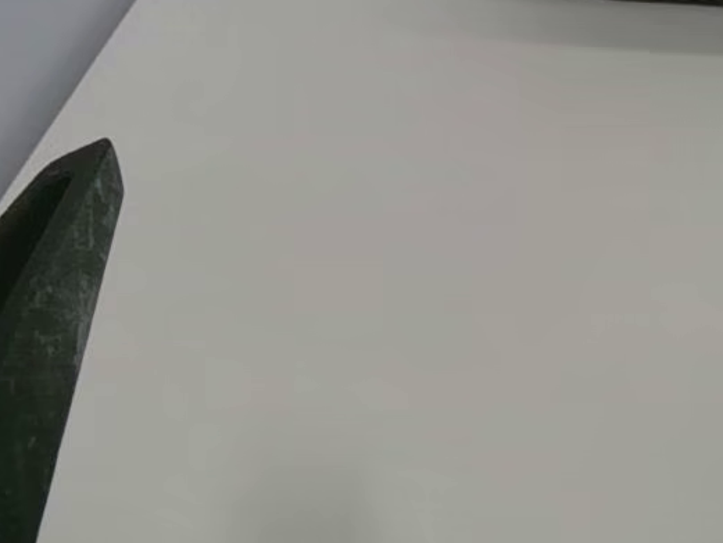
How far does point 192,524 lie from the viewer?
287 mm

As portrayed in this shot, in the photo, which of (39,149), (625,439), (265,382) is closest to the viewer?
(625,439)

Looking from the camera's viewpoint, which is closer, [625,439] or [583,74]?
[625,439]

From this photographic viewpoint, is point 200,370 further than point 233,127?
No

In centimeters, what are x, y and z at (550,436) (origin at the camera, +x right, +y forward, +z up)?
(6.3, 30.1, -5.4)

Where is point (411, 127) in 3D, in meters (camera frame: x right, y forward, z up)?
(0.023, 0.414, 0.068)

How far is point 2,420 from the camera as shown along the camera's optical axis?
8.5cm

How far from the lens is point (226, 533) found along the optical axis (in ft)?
0.932

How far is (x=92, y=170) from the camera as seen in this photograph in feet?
0.373

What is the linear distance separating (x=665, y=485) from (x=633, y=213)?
4.92 inches

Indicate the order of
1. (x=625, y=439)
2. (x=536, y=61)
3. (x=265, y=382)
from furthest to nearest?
1. (x=536, y=61)
2. (x=265, y=382)
3. (x=625, y=439)

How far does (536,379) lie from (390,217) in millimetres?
97

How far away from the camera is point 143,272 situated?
0.360m

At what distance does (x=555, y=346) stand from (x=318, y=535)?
10.8 cm

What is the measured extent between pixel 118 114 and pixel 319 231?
0.429 feet

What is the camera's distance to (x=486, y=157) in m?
0.398

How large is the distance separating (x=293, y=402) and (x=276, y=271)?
0.205 feet

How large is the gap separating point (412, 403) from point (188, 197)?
0.142m

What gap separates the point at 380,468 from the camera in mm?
296

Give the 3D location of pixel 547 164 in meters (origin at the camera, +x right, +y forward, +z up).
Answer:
(0.082, 0.393, 0.048)

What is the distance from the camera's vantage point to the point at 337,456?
30.0 cm

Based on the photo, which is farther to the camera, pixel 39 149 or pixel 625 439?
pixel 39 149

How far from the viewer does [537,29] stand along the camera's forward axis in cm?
46.7
